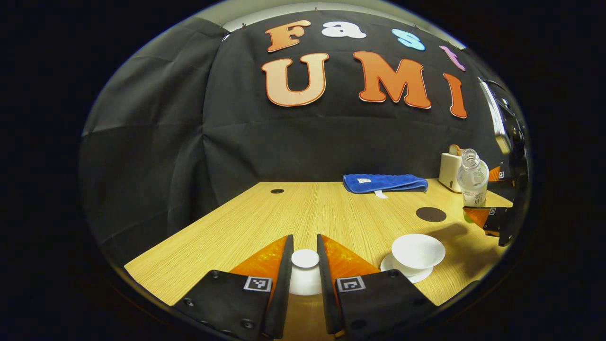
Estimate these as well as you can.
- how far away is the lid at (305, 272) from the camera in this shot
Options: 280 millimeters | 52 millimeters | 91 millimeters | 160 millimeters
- 91 millimeters
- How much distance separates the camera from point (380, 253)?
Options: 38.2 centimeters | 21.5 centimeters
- 21.5 centimeters
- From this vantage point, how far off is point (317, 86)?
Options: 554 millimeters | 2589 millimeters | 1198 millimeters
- 554 millimeters
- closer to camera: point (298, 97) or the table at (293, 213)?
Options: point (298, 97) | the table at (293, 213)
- the table at (293, 213)
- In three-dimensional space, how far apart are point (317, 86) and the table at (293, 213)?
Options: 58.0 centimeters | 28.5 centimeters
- 58.0 centimeters
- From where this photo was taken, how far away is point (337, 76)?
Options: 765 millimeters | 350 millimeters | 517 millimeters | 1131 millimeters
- 517 millimeters
